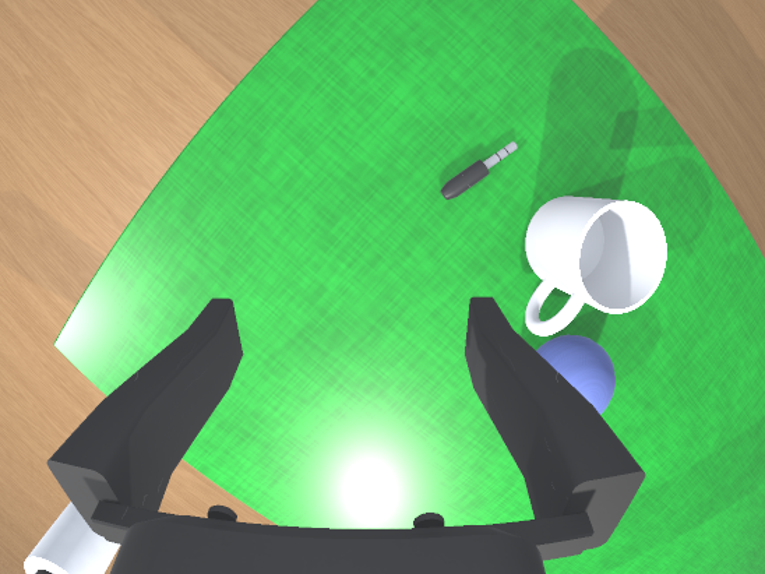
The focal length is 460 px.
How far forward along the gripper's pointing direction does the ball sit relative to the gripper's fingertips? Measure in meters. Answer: 0.113
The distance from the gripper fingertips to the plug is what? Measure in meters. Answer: 0.207
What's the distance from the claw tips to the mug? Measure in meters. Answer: 0.269
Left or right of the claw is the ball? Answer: right
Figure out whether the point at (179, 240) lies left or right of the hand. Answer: left
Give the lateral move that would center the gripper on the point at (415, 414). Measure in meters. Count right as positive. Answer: 0.037
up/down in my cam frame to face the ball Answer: down
